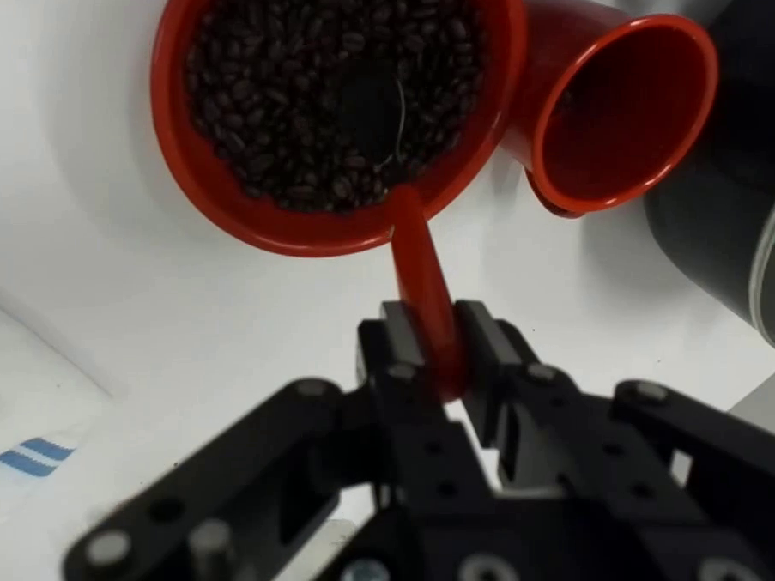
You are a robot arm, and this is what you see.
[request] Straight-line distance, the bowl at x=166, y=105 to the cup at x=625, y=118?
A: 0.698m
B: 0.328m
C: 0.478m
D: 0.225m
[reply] D
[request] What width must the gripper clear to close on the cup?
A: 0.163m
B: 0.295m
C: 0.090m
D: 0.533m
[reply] C
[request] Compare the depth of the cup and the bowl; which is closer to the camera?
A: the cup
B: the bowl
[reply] B
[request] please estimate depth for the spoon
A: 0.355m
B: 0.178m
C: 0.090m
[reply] B
